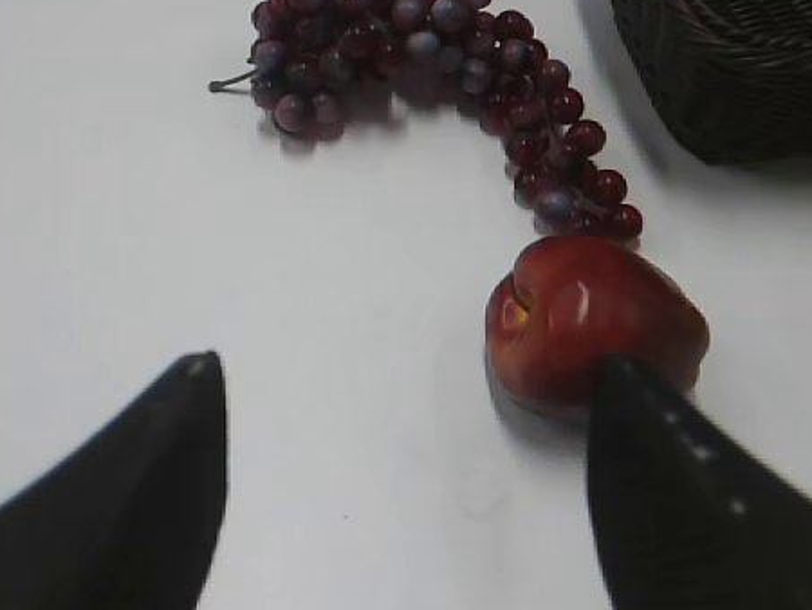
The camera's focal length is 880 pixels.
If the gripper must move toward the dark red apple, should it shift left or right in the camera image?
right
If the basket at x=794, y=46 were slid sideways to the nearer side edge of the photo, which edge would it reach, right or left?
right
